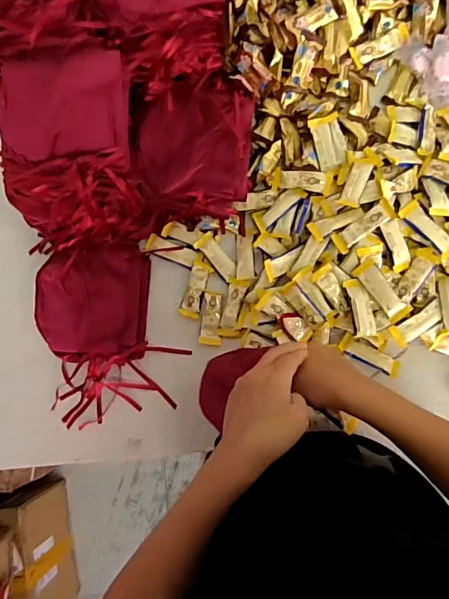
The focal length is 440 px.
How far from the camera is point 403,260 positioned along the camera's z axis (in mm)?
564

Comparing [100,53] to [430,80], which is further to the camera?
[430,80]

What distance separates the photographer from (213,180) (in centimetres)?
58.9

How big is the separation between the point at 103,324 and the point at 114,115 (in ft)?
0.890

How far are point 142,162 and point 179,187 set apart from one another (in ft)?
0.195

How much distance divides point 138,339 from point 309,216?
292 millimetres

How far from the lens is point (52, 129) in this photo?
0.515 m

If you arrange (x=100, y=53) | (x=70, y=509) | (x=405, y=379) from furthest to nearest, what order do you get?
(x=70, y=509) → (x=405, y=379) → (x=100, y=53)

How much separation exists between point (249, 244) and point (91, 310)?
243 millimetres

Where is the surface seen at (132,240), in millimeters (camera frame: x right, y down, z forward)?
(-134, -85, 637)

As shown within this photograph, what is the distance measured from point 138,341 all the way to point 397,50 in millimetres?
553

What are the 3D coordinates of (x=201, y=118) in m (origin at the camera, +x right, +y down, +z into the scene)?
(-0.032, -0.244, 0.591)

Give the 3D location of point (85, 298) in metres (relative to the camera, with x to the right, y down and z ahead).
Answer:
(-0.195, -0.001, 0.611)

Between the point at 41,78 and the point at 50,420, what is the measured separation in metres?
0.455

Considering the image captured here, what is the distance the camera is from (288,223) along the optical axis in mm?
615

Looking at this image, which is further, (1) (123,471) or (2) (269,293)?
(1) (123,471)

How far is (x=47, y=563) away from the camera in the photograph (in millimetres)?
1124

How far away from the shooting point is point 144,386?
62.6 cm

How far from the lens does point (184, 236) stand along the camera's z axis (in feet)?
2.094

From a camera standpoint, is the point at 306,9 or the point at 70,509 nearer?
the point at 306,9

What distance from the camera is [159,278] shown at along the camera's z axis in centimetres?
64.1

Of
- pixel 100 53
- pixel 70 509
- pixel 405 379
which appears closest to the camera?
pixel 100 53

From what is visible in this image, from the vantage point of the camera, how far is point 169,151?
599 mm
